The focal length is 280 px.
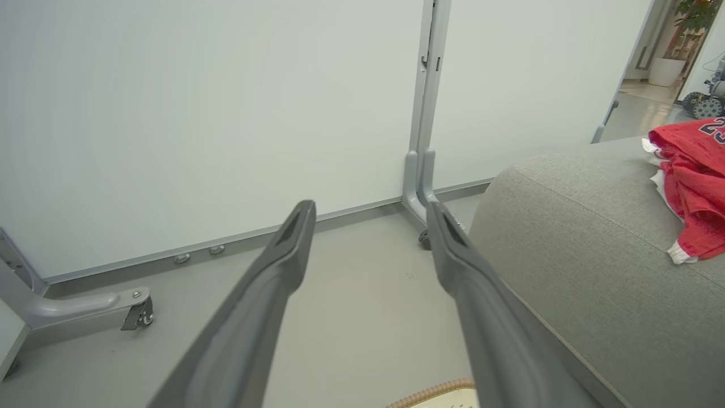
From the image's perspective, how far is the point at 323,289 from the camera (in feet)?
2.267

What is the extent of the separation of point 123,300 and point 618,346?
2.899ft

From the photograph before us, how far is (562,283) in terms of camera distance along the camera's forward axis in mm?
449

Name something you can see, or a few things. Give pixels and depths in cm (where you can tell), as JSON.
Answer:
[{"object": "clothing", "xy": [693, 186]}, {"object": "seat", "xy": [595, 267], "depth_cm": 40.0}]

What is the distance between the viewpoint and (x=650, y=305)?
1.122ft

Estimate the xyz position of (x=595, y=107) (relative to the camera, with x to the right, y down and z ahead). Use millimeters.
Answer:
(966, -362, 1121)

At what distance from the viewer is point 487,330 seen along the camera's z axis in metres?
0.066

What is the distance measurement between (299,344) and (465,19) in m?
0.871

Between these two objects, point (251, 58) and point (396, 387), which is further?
point (251, 58)

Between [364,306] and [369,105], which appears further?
[369,105]

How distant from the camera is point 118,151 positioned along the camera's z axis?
0.535 meters

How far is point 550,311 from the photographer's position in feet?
1.566

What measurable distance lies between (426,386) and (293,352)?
10.45 inches

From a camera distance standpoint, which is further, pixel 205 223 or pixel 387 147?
pixel 387 147

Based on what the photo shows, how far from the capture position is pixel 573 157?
535mm

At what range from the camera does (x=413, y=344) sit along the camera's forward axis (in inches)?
22.67

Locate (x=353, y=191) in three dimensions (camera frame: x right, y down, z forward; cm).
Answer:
(-2.7, -1.1, 83.1)

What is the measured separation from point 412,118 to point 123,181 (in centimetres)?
70.9
